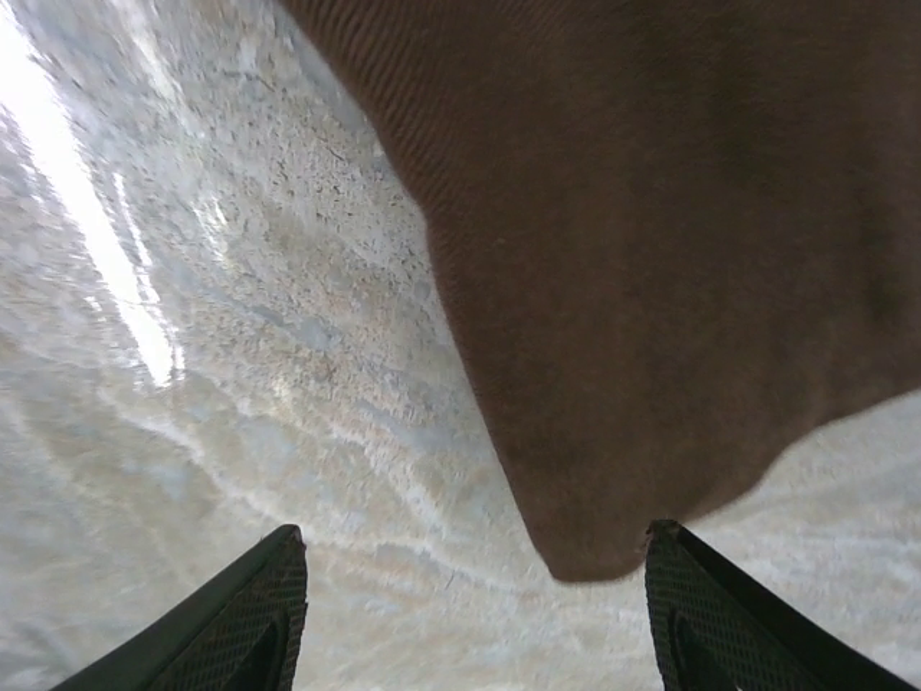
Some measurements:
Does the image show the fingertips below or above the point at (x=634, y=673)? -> In the image, the fingertips are above the point at (x=634, y=673).
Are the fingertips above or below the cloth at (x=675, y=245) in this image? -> In the image, the fingertips are below the cloth at (x=675, y=245).
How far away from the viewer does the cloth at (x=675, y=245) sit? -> The depth at the cloth at (x=675, y=245) is 4.7 inches.
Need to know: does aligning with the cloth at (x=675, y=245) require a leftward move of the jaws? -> No.
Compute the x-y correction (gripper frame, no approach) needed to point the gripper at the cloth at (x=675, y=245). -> To line the gripper up with the cloth at (x=675, y=245) in its own frame, it should move 1.7 inches right and 1.6 inches up.
